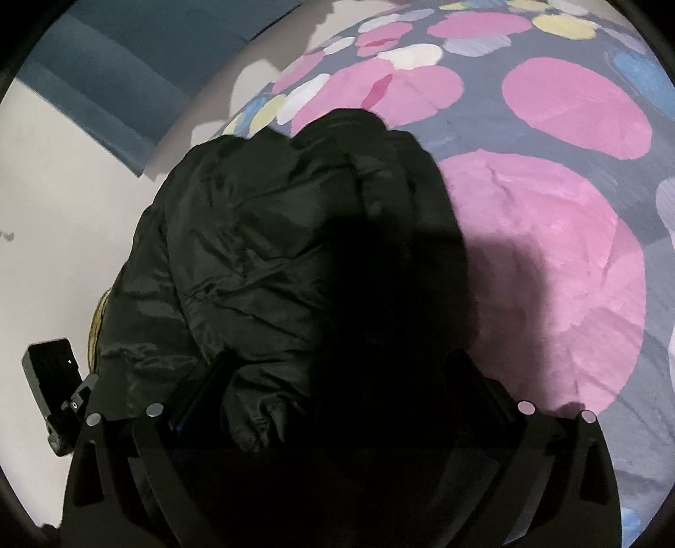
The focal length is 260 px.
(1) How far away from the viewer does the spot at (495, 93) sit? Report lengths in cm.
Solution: about 12.7cm
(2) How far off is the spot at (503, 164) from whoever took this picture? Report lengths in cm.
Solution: about 11.2cm
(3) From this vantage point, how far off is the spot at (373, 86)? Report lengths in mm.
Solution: about 217mm
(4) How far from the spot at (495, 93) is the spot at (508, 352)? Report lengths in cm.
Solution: about 18.0cm
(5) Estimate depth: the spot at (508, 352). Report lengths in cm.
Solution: about 8.5cm
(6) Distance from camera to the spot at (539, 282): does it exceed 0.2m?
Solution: no
